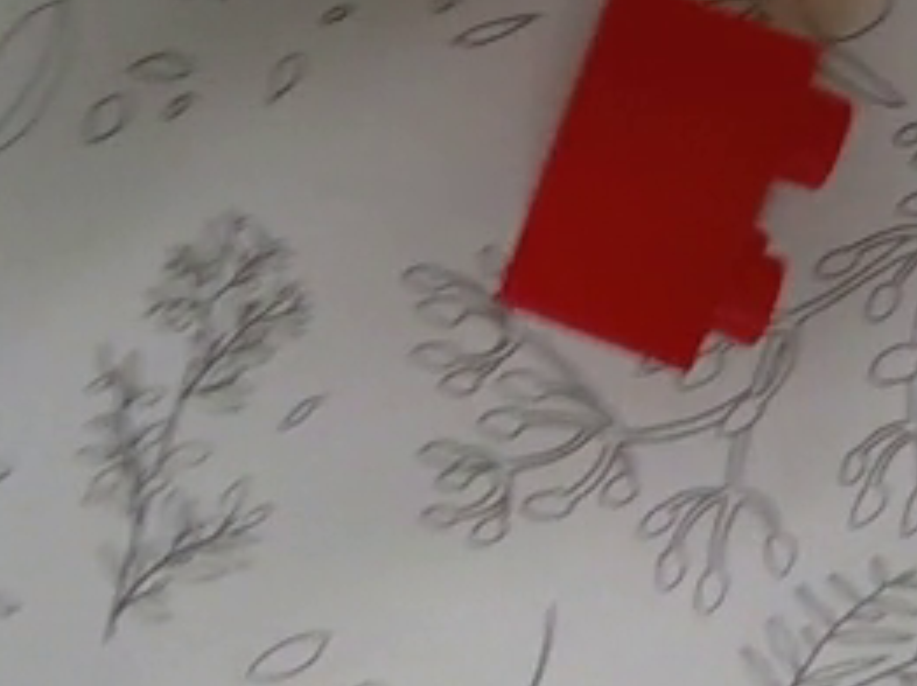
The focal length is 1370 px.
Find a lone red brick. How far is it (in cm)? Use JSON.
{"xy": [673, 166], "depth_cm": 12.6}
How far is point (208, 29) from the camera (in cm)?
15.3
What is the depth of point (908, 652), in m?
0.161
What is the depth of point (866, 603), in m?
0.160
